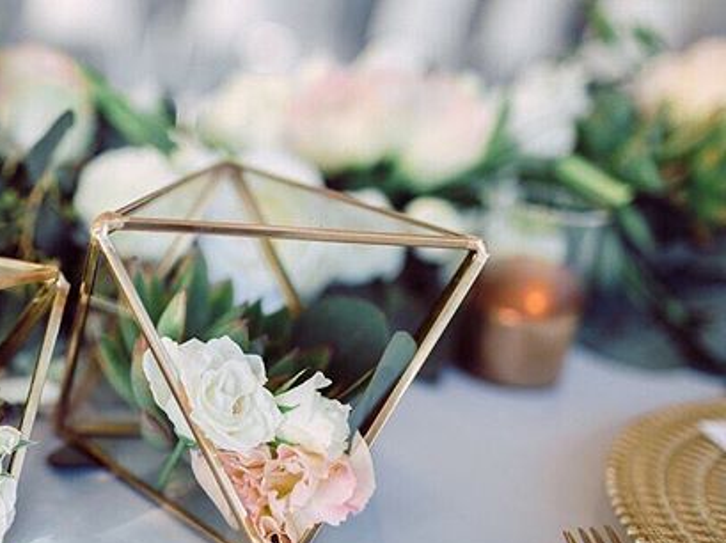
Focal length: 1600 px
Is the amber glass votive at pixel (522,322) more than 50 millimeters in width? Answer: yes
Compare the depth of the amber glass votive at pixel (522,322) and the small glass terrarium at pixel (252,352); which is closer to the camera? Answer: small glass terrarium
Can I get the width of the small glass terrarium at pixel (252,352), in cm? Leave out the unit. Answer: 14.3
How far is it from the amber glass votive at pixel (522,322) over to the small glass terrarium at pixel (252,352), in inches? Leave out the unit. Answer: 8.5
